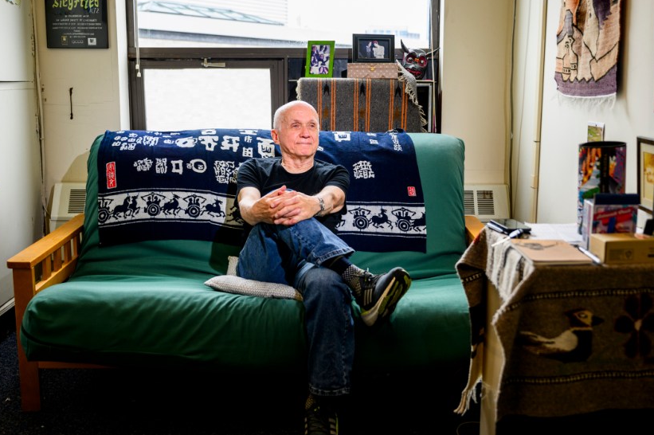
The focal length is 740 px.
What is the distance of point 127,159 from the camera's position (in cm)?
284

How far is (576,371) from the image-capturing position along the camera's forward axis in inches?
64.0

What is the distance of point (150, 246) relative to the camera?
9.11 ft

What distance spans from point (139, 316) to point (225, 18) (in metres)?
2.07

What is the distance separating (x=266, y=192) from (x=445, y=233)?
706mm

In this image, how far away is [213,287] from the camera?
95.4 inches

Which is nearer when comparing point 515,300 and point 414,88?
point 515,300

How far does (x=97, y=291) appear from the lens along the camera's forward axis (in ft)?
7.59

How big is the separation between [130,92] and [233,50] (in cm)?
57

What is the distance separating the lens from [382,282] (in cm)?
219

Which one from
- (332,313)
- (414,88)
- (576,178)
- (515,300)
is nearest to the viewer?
(515,300)

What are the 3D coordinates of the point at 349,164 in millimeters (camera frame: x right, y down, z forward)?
(86, -205, 2851)

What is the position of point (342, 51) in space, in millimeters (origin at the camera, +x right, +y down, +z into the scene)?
(76, -834, 3700)

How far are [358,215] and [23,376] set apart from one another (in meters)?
1.29

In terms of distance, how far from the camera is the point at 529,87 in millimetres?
3279

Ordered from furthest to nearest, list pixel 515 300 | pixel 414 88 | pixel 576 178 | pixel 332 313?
pixel 414 88
pixel 576 178
pixel 332 313
pixel 515 300

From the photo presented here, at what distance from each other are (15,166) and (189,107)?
3.06 feet

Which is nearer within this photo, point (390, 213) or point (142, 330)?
point (142, 330)

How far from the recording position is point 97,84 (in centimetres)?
357

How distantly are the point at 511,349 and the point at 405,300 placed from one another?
2.38 ft

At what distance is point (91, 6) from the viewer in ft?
11.5

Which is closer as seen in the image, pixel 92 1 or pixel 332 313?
pixel 332 313

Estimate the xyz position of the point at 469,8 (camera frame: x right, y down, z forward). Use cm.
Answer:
(68, -100, 353)
